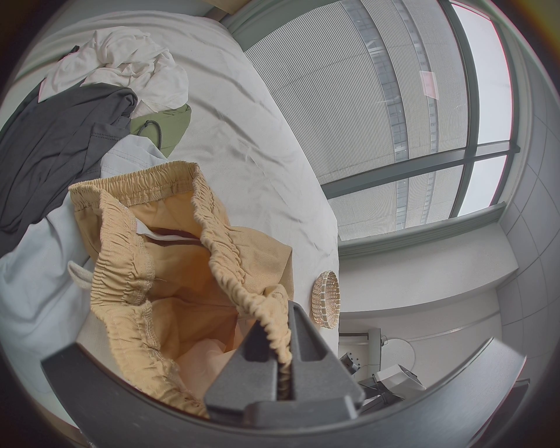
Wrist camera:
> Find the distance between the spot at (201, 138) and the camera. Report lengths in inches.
11.6 inches
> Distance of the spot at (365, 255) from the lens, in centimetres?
195.8 centimetres
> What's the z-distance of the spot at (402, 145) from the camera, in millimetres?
1010 millimetres
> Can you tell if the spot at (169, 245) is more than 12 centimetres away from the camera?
Yes
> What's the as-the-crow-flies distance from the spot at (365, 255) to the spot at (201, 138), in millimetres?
2266 millimetres
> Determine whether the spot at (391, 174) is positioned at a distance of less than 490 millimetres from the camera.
No
